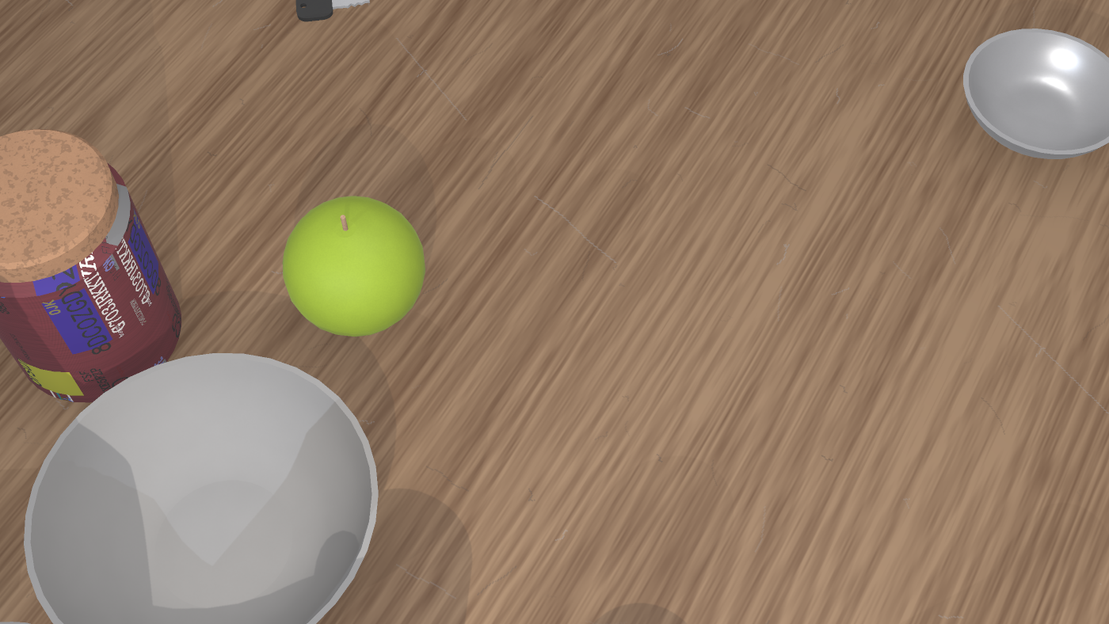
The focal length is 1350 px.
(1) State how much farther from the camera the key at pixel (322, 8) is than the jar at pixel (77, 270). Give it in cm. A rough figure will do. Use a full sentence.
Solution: Relative to the camera, the key at pixel (322, 8) is deeper than the jar at pixel (77, 270) by 23 cm.
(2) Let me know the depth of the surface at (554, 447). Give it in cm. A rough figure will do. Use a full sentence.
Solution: The surface at (554, 447) lies at roughly 69 cm from the camera.
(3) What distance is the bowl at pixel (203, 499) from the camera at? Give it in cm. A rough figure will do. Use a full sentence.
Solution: Looking through the camera, the bowl at pixel (203, 499) is about 67 cm away.
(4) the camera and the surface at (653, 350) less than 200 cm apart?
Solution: Yep.
